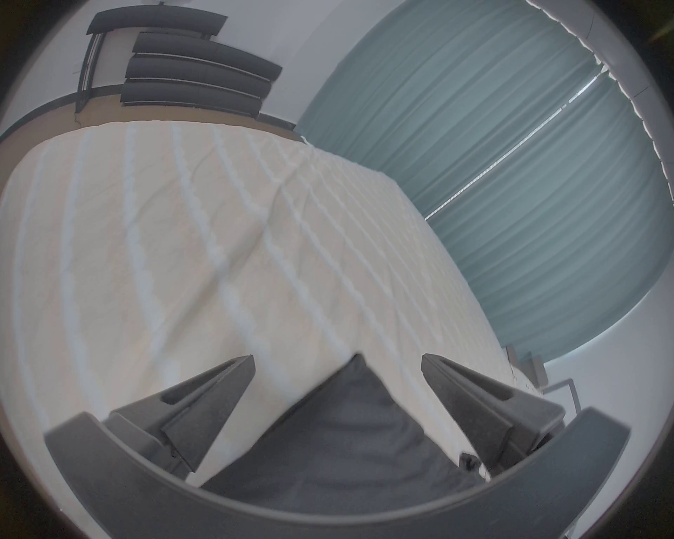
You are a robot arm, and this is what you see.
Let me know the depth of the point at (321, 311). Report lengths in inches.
8.4in
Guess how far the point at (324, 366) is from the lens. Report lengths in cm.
17.8cm
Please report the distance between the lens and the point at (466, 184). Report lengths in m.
1.041m
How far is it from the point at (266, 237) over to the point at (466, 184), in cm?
141.2cm
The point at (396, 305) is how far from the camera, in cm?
32.2cm
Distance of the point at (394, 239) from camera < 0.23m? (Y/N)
N
